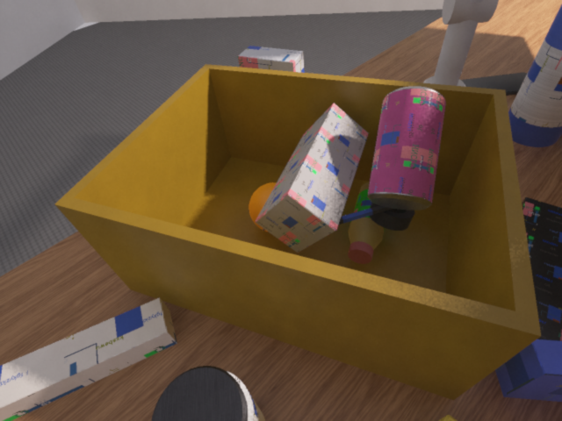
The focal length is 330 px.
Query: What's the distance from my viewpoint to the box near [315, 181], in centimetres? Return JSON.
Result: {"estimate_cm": 34.4}
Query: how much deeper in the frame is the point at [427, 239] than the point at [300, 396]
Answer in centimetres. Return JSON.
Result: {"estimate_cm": 11.1}
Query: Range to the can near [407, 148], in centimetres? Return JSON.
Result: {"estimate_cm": 32.9}
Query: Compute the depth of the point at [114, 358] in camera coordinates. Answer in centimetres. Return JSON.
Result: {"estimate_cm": 34.8}
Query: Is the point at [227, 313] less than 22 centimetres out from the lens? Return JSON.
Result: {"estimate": false}
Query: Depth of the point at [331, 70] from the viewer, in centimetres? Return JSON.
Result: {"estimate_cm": 263.8}
